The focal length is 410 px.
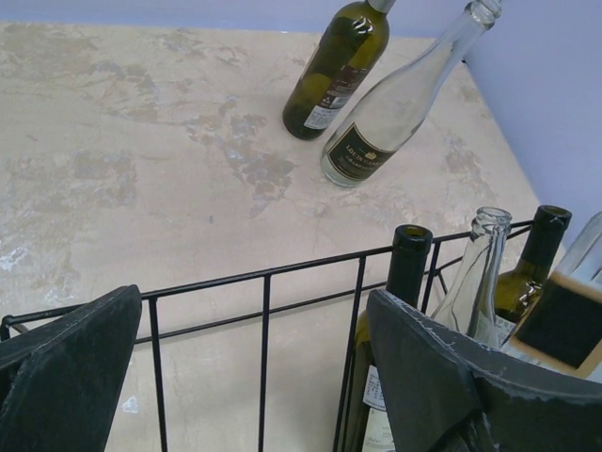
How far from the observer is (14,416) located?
69 millimetres

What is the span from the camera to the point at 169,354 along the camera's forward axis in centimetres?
44.1

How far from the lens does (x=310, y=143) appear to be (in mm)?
638

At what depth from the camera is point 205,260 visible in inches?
19.64

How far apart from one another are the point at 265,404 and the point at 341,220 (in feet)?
0.900

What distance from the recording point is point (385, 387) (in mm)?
126

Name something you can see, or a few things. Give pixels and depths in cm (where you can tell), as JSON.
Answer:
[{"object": "dark green bottle", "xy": [337, 66], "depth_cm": 50.6}, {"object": "clear bottle", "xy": [396, 104]}]

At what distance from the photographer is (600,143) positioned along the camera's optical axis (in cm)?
74.1

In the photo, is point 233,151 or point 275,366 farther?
point 233,151

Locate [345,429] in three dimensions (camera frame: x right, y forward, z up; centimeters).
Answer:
(4.4, 40.5, -20.3)

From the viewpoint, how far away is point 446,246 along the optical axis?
2.186ft

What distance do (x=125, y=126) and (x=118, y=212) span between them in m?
0.126

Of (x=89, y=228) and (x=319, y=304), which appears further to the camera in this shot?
(x=319, y=304)

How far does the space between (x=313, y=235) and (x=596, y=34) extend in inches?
24.19

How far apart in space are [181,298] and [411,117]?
35.1cm

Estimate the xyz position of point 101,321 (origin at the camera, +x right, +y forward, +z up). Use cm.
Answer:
(-5.5, 10.7, -2.6)

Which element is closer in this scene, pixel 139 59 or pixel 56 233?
pixel 56 233

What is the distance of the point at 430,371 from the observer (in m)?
0.094
